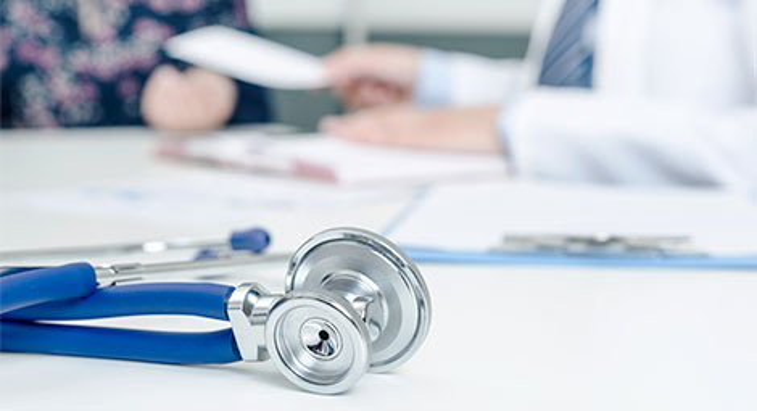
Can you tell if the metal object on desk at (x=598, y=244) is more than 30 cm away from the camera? yes
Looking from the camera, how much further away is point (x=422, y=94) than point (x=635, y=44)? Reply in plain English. The gap is 43.2 cm.
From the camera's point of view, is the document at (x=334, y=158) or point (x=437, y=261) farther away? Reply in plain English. the document at (x=334, y=158)
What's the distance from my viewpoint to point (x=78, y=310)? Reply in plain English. It's roughly 54.3 cm from the lens.
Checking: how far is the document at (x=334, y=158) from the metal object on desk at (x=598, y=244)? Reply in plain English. Looks like 32.7 cm.
